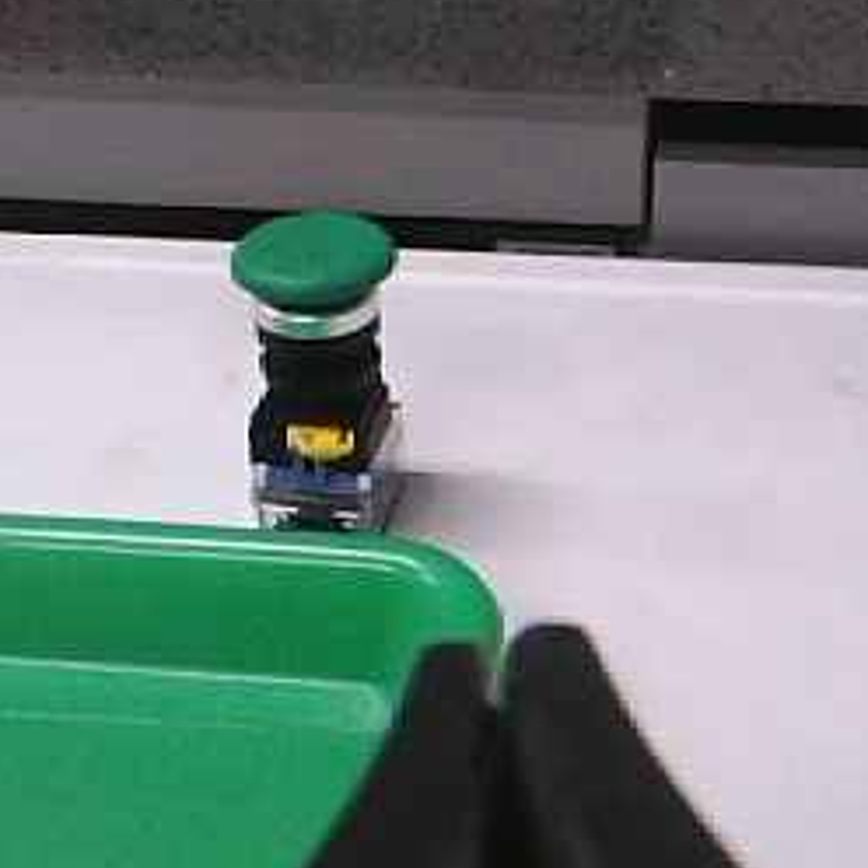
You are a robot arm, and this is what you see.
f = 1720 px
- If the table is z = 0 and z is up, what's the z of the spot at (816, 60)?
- Its height is 7.3 cm.
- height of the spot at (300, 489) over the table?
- Its height is 2.3 cm.
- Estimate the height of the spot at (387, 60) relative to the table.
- It's 6.9 cm up.
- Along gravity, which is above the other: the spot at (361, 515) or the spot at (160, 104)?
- The spot at (160, 104) is higher.
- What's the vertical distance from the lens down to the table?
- It's 25.9 cm up.
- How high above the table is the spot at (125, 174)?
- It's 1.9 cm up.
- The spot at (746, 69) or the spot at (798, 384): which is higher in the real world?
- The spot at (746, 69) is higher.
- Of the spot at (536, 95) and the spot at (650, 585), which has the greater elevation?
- The spot at (536, 95) is higher.
